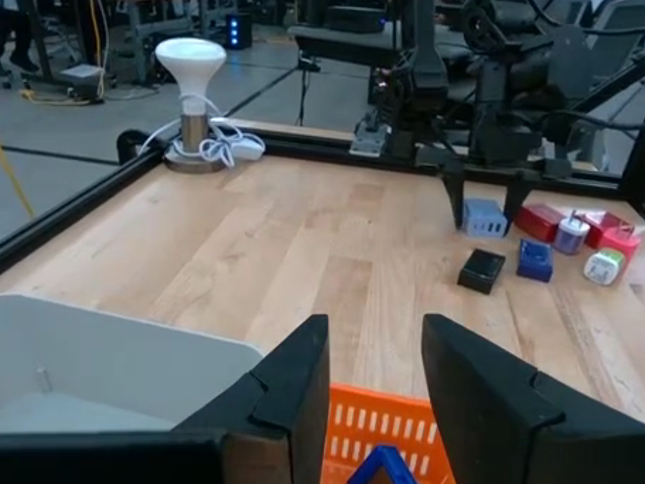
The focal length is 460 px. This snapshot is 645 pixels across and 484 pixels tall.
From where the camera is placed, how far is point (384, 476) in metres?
0.248

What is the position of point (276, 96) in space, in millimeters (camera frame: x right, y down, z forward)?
(-391, -1233, 3932)

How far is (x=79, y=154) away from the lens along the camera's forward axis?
2893mm

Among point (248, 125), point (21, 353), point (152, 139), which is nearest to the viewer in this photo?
point (21, 353)

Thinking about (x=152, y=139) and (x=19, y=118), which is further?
(x=19, y=118)

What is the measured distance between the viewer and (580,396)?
6.4 cm

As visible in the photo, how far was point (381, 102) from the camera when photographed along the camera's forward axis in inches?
28.38

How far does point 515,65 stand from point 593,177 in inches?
13.17

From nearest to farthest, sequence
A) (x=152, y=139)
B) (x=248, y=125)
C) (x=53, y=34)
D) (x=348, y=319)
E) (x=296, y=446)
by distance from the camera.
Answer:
1. (x=296, y=446)
2. (x=348, y=319)
3. (x=152, y=139)
4. (x=248, y=125)
5. (x=53, y=34)

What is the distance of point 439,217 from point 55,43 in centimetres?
501.4

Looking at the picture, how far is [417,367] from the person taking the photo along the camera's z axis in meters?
0.368

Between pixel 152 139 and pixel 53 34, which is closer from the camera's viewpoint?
pixel 152 139

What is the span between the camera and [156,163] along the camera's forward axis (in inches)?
27.41

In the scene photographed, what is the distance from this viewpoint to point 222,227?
54.8 cm

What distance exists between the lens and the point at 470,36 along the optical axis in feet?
1.745

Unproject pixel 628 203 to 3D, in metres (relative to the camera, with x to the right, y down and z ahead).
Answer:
(0.468, -0.059, 0.687)

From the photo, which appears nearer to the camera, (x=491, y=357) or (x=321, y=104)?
(x=491, y=357)

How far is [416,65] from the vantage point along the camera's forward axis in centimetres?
64.8

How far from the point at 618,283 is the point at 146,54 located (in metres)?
4.800

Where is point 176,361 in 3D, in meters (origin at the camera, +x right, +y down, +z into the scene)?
(-0.090, 0.074, 0.283)

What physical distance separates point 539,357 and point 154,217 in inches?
17.48

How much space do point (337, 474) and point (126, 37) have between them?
4940mm

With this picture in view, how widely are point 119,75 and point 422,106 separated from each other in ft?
14.931
